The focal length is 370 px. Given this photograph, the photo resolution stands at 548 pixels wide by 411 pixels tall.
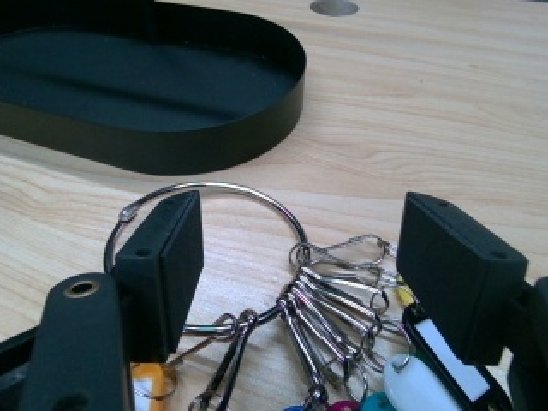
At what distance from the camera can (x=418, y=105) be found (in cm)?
25.5

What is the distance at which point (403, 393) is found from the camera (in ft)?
0.387

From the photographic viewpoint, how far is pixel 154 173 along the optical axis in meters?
0.203

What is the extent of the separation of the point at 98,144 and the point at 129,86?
0.089 meters

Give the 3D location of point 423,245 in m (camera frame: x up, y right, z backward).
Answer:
(-0.010, 0.036, -0.089)

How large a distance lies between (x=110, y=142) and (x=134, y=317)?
0.149 meters

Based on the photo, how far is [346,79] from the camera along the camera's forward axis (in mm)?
279

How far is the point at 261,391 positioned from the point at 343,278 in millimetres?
54

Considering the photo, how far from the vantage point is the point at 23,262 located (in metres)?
0.165

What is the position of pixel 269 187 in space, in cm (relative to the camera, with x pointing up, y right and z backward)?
(1.0, -0.2, -19.9)

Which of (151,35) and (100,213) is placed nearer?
(100,213)

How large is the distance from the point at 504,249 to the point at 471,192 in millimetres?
139

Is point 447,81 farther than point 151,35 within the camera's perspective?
No

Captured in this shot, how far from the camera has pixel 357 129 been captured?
236 millimetres

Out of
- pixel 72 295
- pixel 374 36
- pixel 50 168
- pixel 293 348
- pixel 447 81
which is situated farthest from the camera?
pixel 374 36

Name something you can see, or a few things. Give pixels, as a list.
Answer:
- ring [208, 185]

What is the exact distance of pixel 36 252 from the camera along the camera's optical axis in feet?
0.555

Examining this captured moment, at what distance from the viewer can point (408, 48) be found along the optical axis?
1.033 ft
